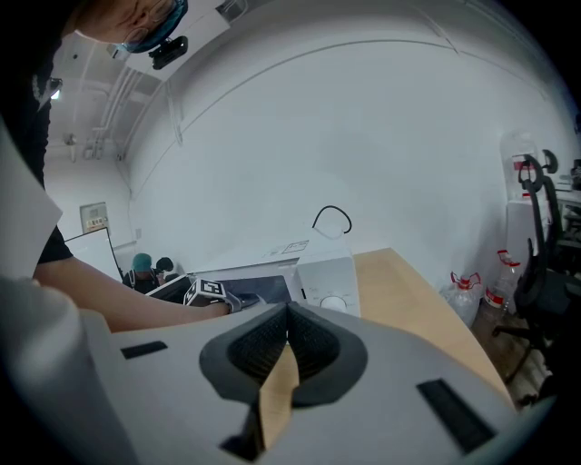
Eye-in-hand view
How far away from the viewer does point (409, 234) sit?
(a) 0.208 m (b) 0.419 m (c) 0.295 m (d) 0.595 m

d

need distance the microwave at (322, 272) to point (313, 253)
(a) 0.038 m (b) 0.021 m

a

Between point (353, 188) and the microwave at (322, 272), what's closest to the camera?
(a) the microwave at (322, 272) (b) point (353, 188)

a

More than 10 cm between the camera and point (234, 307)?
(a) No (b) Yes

b

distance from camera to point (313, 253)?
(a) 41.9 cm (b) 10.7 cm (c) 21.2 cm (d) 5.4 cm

c

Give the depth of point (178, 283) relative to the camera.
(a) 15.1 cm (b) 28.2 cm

b

